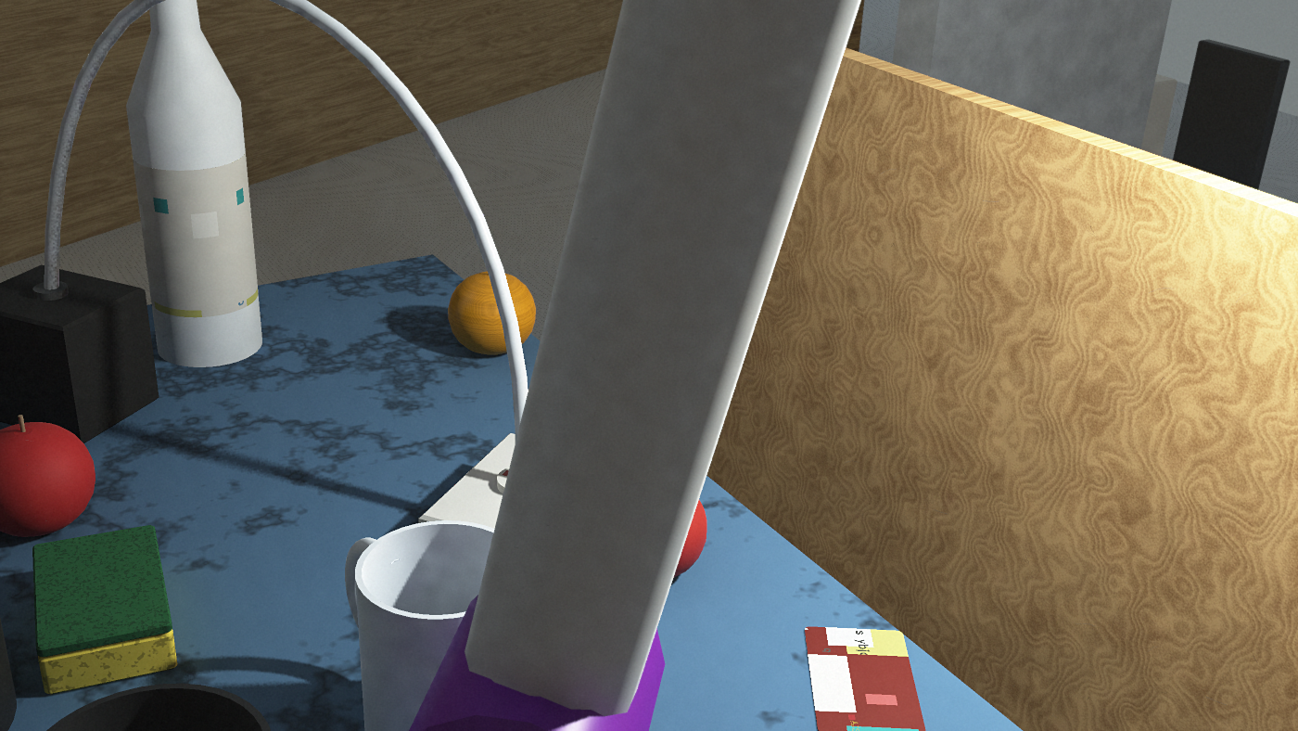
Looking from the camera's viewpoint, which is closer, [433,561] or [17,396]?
[433,561]

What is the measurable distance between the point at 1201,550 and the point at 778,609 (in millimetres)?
279

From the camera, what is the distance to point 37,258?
131.06 inches

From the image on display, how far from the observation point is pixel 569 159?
13.788 feet

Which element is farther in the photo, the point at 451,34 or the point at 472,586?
the point at 451,34

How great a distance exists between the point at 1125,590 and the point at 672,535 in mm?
582

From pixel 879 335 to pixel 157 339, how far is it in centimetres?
54.4

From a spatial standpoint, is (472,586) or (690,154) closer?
(690,154)

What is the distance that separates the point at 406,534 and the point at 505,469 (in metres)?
0.168

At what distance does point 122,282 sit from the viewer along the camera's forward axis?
126.81 inches

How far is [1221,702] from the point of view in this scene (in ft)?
2.802

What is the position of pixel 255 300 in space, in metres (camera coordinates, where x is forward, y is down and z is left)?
(1.018, -0.049, 0.292)

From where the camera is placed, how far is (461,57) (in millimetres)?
4484

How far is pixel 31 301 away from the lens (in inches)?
35.03

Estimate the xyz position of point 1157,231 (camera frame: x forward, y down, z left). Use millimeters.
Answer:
(823, -80, -305)

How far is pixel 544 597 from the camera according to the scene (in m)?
0.418

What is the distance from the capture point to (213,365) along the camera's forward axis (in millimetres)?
1005
